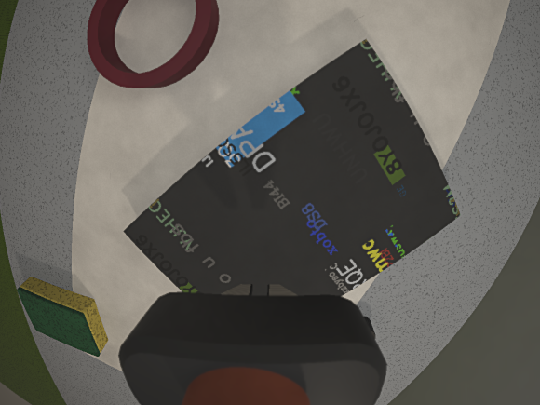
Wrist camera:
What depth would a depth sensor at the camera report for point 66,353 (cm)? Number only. 31.9
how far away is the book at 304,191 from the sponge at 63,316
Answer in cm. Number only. 29.5
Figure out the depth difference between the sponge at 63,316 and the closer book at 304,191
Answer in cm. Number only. 5.3
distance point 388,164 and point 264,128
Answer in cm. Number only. 8.6
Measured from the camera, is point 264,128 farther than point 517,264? no
